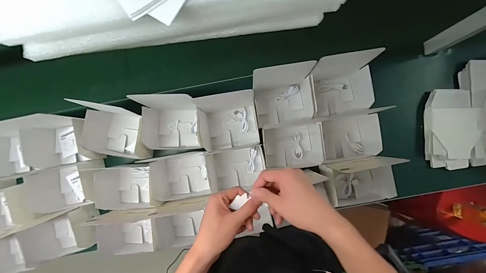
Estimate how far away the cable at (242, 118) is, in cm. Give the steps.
Endpoints: (237, 110), (246, 131)
True size: about 6.8 cm
Size in the image = sqrt((246 - 237)^2 + (131 - 110)^2) = 23 px
Focal length: about 230 px
Distance from the camera = focal length * true size / size in the image = 230 * 6.8 / 23 = 68.0 cm
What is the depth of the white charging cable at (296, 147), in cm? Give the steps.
Endpoints: (296, 132), (298, 159)
True size: about 7.8 cm
Size in the image = sqrt((298 - 296)^2 + (159 - 132)^2) = 27 px
Distance from the camera = focal length * true size / size in the image = 230 * 7.8 / 27 = 66.4 cm
